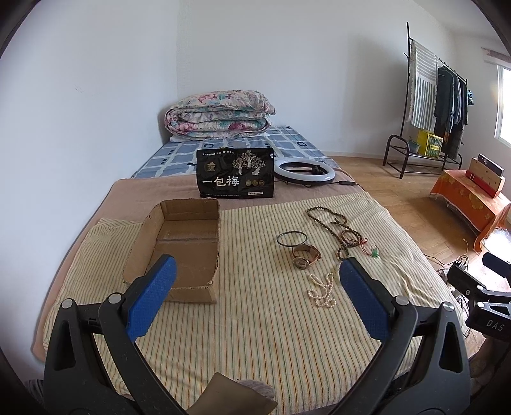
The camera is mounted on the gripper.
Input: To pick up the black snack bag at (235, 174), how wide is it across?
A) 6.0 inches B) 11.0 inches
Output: A)
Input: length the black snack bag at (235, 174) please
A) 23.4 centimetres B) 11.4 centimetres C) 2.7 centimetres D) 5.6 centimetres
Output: A)
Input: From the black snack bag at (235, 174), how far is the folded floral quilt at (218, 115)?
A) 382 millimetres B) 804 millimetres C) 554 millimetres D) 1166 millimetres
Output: B)
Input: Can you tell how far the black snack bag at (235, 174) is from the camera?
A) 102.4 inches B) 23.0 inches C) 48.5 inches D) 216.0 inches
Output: B)
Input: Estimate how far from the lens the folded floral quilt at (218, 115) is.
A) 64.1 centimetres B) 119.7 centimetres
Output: B)
